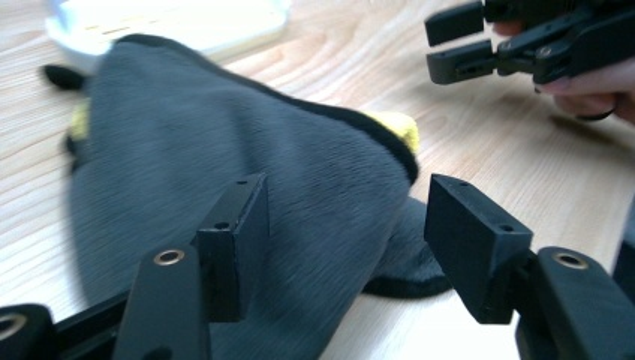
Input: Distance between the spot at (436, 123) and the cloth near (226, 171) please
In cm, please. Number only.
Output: 16.8
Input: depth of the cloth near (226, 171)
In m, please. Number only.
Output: 0.136
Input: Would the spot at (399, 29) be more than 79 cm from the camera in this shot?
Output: no
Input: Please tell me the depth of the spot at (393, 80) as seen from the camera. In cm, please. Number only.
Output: 26.4
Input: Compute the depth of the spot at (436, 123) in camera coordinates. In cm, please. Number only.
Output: 24.1
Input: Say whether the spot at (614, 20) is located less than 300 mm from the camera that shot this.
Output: yes
